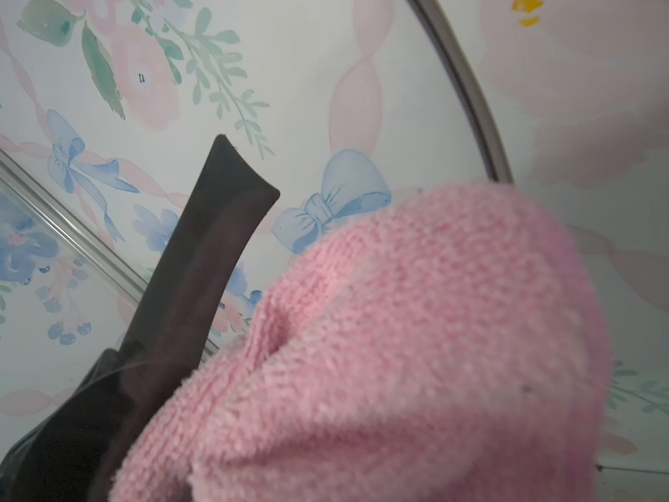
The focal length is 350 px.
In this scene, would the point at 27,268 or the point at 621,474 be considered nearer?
the point at 621,474

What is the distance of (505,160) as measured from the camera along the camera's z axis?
0.281m

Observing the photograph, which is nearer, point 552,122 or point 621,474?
point 552,122

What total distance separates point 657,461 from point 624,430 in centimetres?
4.1

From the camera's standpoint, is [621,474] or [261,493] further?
[621,474]

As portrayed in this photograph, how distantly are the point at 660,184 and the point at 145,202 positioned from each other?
50.0 centimetres

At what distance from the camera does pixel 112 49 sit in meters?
0.335

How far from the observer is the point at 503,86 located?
0.854ft

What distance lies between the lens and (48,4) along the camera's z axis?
0.328 metres

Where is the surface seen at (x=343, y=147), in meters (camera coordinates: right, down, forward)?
(0.005, -0.082, 0.318)

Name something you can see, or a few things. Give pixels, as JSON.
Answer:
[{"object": "cloth", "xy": [395, 364]}]

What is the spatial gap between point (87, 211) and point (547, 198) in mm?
612

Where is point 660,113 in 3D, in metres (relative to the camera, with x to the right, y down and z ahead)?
(0.174, -0.069, 0.248)

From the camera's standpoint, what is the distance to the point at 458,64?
0.850ft

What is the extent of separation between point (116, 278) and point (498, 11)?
62.4 cm

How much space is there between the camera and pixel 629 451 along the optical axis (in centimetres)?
41.1

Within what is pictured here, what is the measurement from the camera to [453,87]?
0.267 metres

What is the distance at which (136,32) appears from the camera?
1.037 ft
